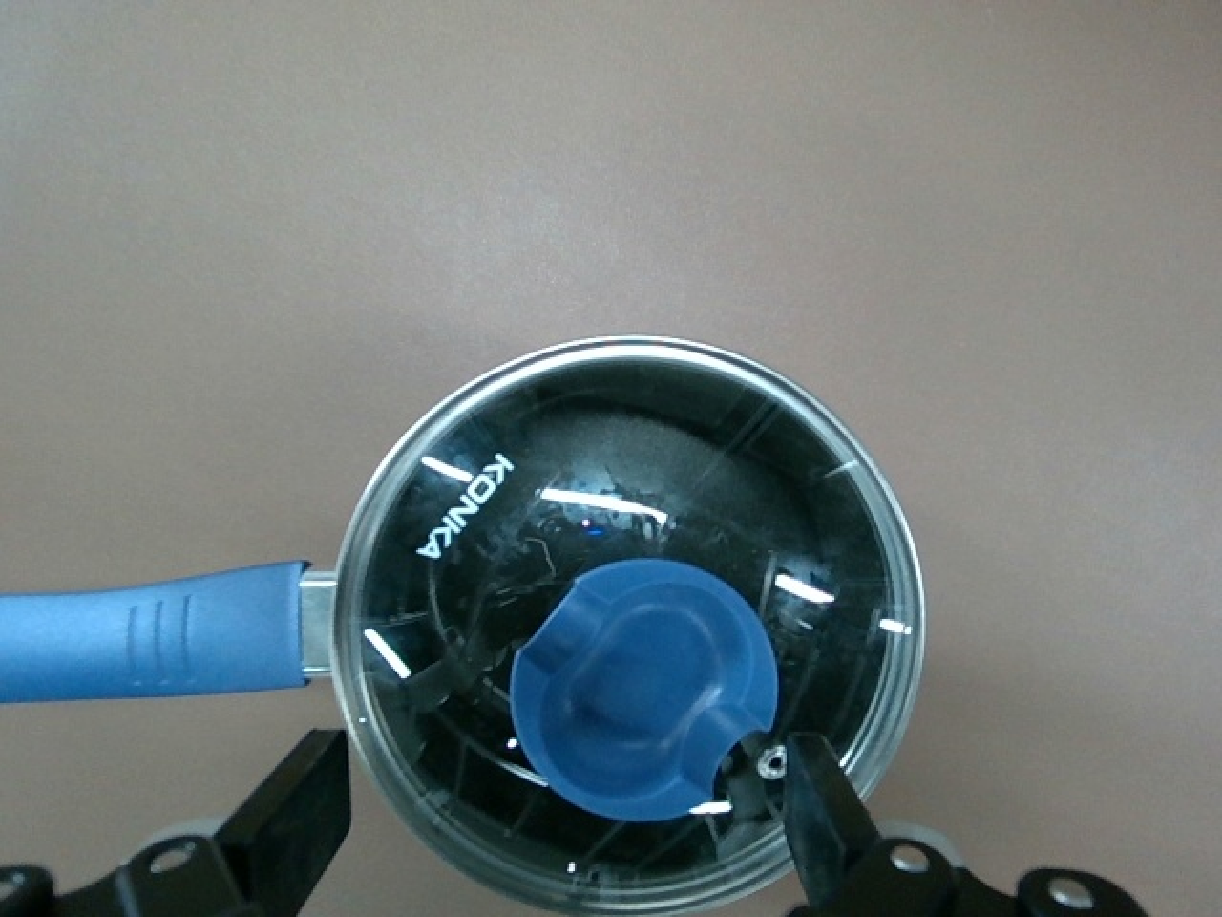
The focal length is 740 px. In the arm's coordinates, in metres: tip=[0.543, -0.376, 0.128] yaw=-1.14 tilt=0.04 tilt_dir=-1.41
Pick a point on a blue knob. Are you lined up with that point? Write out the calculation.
Blue knob: at (646, 682)
Going straight down, the gripper lands at: (570, 740)
Offset right in the image ≈ 0.017 m
Offset up in the image ≈ 0.010 m
Image right, in the arm's axes = (cos(yaw), sin(yaw)) = (cos(-1.14), sin(-1.14)) = (0.418, -0.909)
Image up, in the arm's axes = (-sin(yaw), cos(yaw)) = (0.909, 0.418)
Move = offset right * image right + offset up * image up = 0.017 * (0.418, -0.909) + 0.010 * (0.909, 0.418) = (0.016, -0.011) m
Goal = tip + move = (0.543, -0.376) + (0.016, -0.011) = (0.559, -0.387) m
Length of the move = sqrt(0.016^2 + (-0.011)^2) = 0.019 m
Lined up (within 0.02 m)? 0.019 < 0.02, so yes
